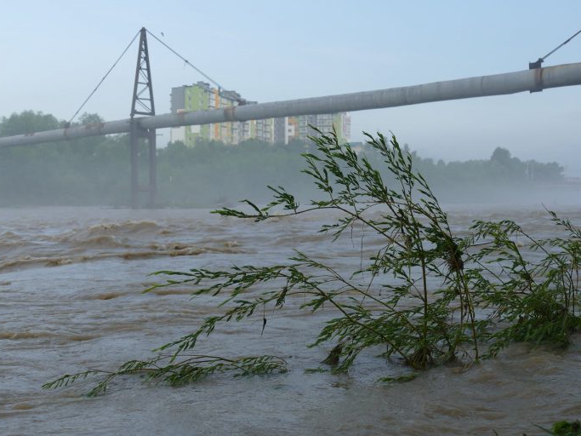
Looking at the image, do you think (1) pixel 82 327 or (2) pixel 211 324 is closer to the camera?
(2) pixel 211 324

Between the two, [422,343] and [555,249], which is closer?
[422,343]

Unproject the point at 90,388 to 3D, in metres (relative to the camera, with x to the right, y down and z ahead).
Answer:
(-0.94, 0.80, 3.24)

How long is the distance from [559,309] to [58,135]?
61.2 m

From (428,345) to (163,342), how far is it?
1.78m

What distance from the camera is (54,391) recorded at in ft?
10.5

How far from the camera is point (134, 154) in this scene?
53.5 m

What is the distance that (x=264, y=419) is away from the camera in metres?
2.68

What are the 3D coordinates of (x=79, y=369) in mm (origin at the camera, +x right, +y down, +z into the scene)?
(-1129, 808, 3686)

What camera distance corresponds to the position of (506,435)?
2381mm

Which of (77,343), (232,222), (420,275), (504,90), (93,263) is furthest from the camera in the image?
(504,90)

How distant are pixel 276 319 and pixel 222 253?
6413mm

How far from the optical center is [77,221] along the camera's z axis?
1118 inches

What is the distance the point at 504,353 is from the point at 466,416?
3.20 feet

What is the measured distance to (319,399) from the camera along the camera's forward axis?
2.90 m

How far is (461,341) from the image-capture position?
3.49m

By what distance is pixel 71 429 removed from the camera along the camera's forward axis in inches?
102

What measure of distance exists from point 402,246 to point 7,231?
63.1 feet

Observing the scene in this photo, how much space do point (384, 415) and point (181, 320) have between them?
275 cm

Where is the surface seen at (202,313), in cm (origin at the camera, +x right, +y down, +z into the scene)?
(-69, 75, 542)

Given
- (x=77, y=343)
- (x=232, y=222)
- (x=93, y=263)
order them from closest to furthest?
(x=77, y=343) → (x=93, y=263) → (x=232, y=222)

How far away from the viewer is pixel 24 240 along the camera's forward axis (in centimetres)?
1410

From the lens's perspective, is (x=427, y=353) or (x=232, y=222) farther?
(x=232, y=222)
